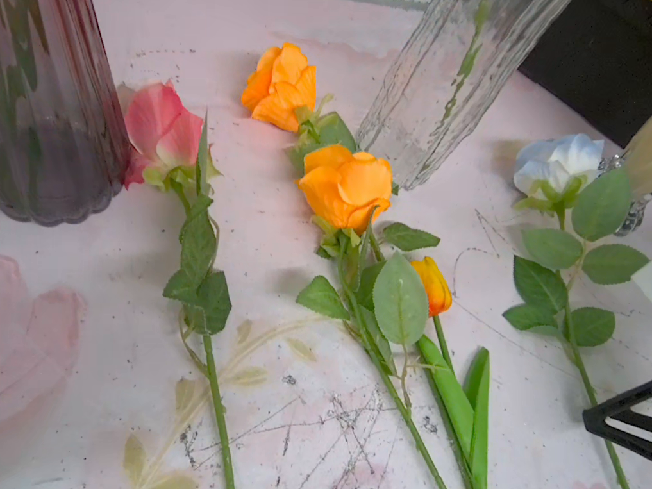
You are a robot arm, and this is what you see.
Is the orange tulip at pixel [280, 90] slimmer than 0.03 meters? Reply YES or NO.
NO
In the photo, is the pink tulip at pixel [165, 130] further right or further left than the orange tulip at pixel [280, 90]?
left
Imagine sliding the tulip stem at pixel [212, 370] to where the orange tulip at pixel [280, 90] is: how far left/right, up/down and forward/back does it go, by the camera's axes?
0.041 meters right; 0.200 meters up; 0.067 meters forward
